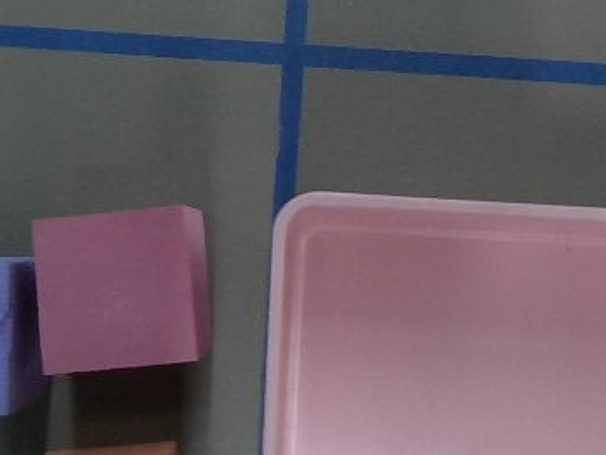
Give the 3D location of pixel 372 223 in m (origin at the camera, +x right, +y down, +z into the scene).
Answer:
(0.030, -0.002, 0.344)

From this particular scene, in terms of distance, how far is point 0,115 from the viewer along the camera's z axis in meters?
0.366

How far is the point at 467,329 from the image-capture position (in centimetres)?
36.7

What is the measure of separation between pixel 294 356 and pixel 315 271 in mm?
39

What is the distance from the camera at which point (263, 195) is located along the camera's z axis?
367mm

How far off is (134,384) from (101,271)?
7.9cm

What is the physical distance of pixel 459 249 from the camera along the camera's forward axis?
367 millimetres

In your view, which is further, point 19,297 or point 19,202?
point 19,202

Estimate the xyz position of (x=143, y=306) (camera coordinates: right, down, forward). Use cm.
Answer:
(-6.2, 3.0, 30.9)

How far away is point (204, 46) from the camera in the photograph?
367 mm

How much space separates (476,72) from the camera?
1.210 feet

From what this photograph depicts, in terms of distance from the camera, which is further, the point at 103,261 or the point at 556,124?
the point at 556,124

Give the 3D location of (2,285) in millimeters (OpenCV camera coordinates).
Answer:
(-117, 23, 309)

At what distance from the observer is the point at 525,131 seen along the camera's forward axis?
14.53 inches

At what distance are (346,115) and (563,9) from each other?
11.1 cm

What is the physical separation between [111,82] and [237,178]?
7.3cm

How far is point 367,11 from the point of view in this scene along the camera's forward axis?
0.368 meters

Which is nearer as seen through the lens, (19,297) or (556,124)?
(19,297)

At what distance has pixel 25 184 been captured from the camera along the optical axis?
36.6cm

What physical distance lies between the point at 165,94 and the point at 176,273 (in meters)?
0.099

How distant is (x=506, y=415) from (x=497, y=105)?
140 mm
